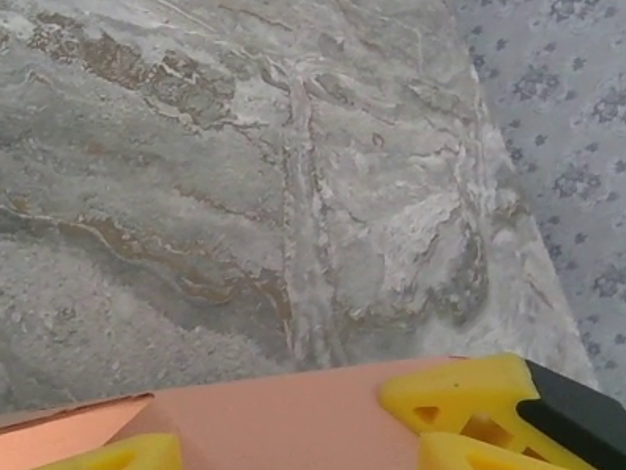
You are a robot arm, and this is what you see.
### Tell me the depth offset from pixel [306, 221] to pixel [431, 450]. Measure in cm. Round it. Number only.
-29

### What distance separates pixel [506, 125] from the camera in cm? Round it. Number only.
71

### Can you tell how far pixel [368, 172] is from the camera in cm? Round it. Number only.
44

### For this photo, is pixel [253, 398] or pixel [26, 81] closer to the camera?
pixel [253, 398]

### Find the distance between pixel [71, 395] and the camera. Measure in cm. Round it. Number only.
24

